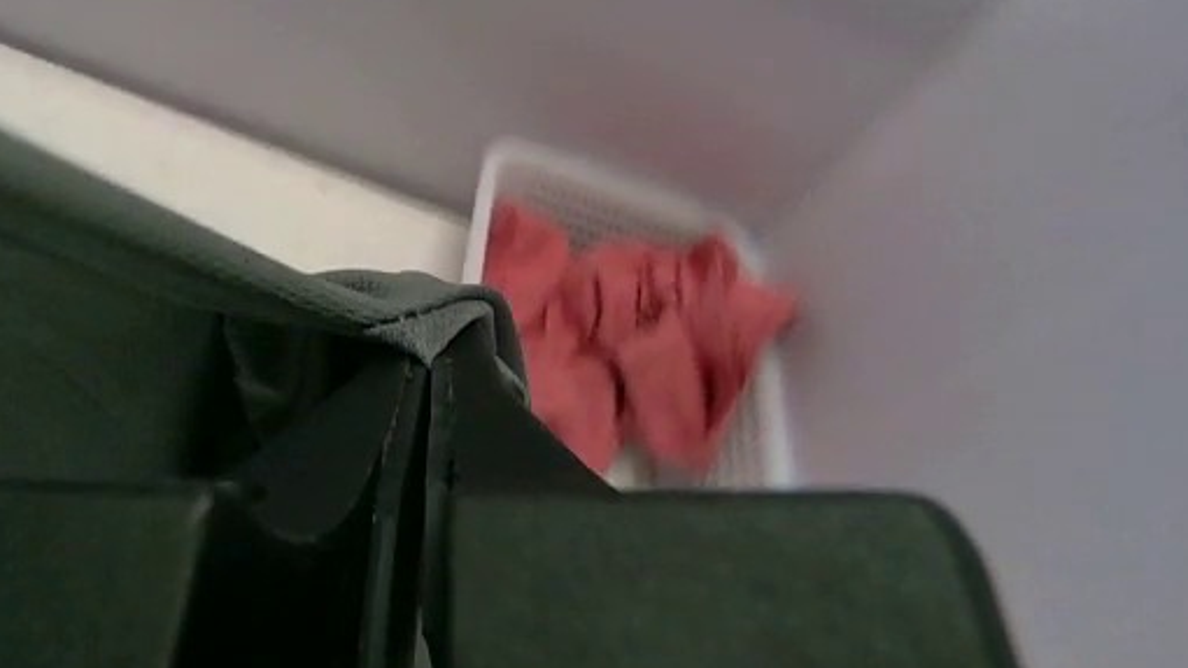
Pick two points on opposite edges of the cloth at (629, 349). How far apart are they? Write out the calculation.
Real span ≈ 19.2 cm
Endpoints: (611, 462), (647, 244)
Apparent span = √((647 - 611)² + (462 - 244)²) = 221 px
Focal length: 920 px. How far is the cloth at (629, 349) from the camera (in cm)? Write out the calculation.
Depth = focal length × real span / apparent span = 920 × 19.2 / 221 = 79.9 cm
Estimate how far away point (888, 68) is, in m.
0.684
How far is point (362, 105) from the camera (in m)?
0.777
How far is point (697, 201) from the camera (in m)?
0.805
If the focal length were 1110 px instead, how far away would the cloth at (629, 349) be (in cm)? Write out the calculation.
Depth = focal length × real span / apparent span = 1110 × 19.2 / 221 = 96.4 cm
